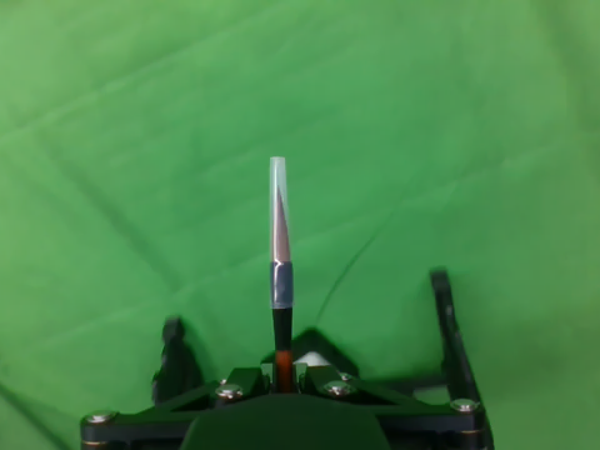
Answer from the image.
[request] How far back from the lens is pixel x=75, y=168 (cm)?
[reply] around 44.6 cm
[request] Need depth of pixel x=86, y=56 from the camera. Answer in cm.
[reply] around 40.4 cm
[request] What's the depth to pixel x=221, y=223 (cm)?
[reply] around 47.0 cm
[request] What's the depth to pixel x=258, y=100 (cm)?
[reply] around 41.8 cm
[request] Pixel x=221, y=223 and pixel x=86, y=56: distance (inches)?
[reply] around 6.4 in
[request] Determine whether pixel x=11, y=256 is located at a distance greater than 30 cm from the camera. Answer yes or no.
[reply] yes
